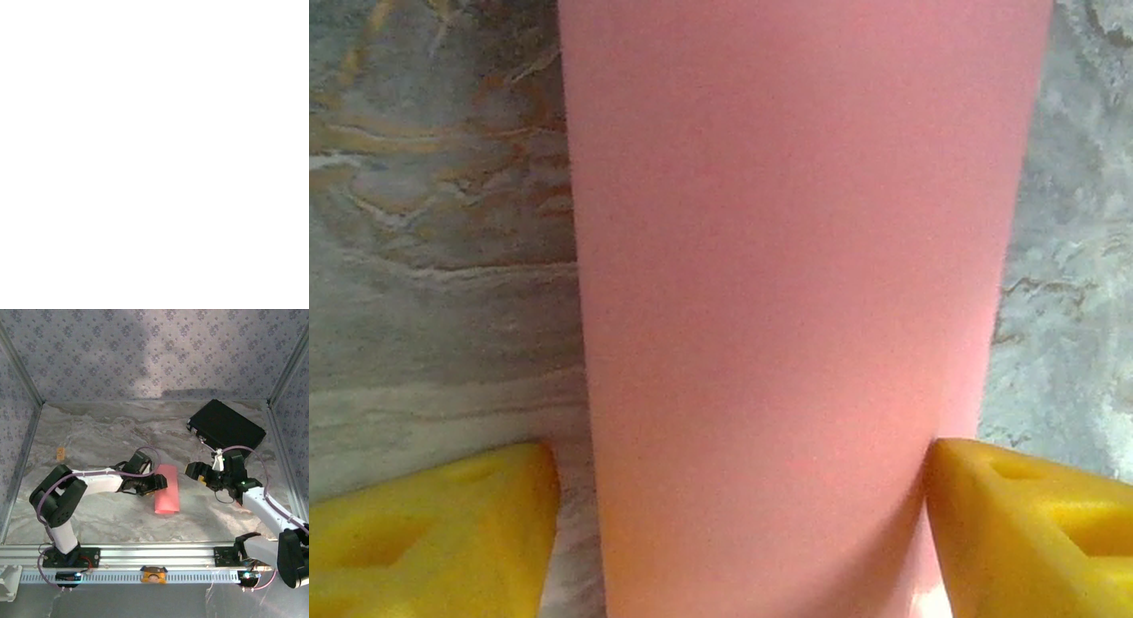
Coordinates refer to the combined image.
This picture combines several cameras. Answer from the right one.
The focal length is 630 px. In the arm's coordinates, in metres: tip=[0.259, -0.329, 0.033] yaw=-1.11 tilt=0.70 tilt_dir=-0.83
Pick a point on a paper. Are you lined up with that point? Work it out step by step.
Paper: pixel (801, 224)
Where the gripper would land, going straight down: (738, 475)
Gap right in the image ≈ -0.002 m
Gap up in the image ≈ 0.042 m
Image right, in the arm's axes = (cos(yaw), sin(yaw)) = (cos(-1.11), sin(-1.11)) = (0.445, -0.896)
Image up, in the arm's axes = (-sin(yaw), cos(yaw)) = (0.896, 0.445)
Move = gap right × image right + gap up × image up = -0.002 × (0.445, -0.896) + 0.042 × (0.896, 0.445) = (0.037, 0.020) m
Target = tip + move = (0.259, -0.329) + (0.037, 0.020) = (0.296, -0.309) m
Length of the move = √(0.037² + 0.020²) = 0.042 m
Lined up (within 0.02 m)? 0.042 ≥ 0.02, so no
